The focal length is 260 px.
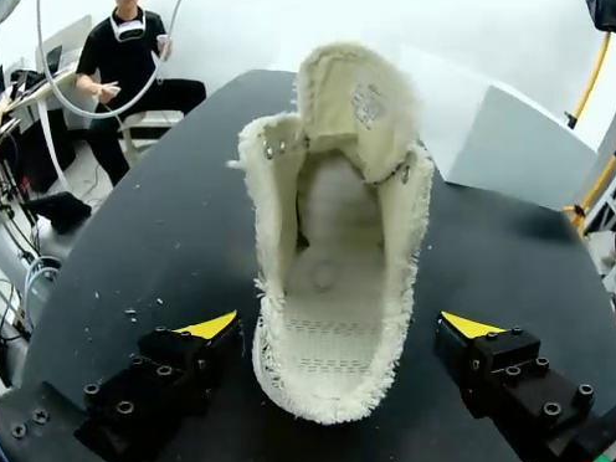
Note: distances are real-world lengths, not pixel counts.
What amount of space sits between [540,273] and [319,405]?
0.938ft

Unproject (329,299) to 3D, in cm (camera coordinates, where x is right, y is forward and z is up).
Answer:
(1.3, 16.3, -4.4)

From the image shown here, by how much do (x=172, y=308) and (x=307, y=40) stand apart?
151.8 centimetres

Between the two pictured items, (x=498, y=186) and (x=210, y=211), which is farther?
(x=498, y=186)

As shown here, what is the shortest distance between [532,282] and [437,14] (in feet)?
4.878

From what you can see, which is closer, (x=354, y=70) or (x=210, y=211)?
(x=354, y=70)

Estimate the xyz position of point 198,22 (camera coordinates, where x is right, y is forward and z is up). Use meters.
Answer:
(-0.708, 1.098, 1.217)

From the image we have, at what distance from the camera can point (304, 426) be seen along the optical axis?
11.7 cm

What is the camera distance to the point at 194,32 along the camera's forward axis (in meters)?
1.147

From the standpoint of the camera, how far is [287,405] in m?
0.091

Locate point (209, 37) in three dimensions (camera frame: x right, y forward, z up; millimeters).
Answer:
(-635, 1179, 1136)

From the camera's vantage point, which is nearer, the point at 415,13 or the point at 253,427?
the point at 253,427

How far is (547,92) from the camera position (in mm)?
959

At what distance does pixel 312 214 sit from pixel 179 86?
1.382 meters

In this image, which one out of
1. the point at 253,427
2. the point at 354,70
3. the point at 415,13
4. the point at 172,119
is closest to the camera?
the point at 253,427

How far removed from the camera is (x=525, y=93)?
103.7 cm

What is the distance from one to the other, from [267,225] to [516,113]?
0.997 ft

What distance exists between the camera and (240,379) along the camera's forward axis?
0.433ft

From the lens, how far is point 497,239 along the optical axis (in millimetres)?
238

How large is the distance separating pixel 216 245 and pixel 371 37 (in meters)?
1.469

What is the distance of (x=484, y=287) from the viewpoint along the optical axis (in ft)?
0.629

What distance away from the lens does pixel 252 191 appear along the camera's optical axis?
12.2cm

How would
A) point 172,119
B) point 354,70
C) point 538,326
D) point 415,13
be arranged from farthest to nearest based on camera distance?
point 172,119
point 415,13
point 538,326
point 354,70
